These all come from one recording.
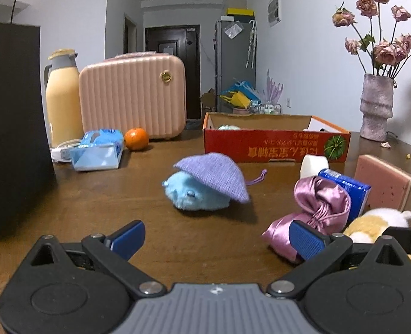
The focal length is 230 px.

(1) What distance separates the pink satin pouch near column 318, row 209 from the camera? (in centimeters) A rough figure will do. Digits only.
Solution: 22
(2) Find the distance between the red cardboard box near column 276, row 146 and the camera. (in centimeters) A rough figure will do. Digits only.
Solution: 44
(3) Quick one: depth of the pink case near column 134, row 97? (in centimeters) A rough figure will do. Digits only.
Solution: 57
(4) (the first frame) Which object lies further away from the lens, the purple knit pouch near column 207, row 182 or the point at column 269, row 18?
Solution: point at column 269, row 18
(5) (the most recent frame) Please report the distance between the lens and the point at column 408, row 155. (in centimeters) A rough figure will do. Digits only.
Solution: 47
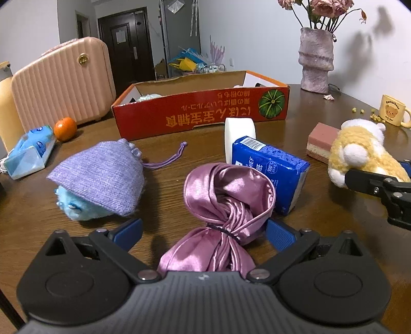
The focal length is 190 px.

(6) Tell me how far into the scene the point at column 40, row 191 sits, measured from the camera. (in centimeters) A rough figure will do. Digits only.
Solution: 23
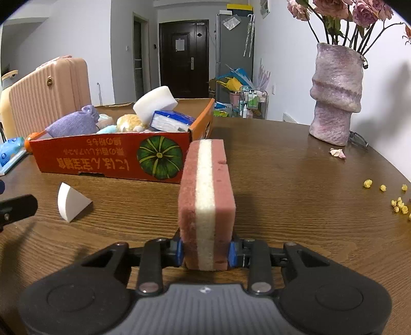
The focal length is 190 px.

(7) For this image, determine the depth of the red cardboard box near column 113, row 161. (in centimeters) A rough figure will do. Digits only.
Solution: 24
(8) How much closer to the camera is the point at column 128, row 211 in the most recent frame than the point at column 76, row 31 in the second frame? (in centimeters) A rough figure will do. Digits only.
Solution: 176
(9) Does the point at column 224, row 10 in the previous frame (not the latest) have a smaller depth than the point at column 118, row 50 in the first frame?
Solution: Yep.
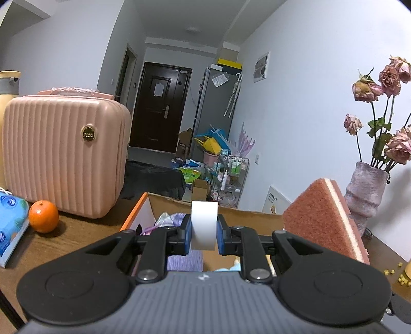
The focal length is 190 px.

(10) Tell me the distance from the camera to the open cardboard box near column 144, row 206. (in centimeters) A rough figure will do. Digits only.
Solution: 34
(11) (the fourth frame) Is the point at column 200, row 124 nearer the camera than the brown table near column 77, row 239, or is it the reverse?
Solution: brown table near column 77, row 239
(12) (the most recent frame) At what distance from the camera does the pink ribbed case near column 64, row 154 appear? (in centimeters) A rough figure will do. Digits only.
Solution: 28
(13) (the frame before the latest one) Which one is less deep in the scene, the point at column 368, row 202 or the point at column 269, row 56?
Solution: point at column 368, row 202
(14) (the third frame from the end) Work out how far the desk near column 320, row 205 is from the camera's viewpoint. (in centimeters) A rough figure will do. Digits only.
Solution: 18
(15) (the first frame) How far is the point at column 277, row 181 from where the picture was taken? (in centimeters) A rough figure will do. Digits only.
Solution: 38
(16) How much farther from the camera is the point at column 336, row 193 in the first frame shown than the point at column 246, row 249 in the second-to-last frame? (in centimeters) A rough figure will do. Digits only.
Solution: 13
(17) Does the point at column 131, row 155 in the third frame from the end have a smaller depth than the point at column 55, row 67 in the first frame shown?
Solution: Yep.
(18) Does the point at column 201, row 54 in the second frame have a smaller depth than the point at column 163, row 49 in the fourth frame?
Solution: Yep.
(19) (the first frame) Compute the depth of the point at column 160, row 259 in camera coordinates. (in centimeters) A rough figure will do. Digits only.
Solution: 22
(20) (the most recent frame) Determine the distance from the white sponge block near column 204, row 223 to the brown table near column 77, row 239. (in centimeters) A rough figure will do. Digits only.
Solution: 28
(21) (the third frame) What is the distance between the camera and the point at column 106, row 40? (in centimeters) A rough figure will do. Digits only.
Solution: 179
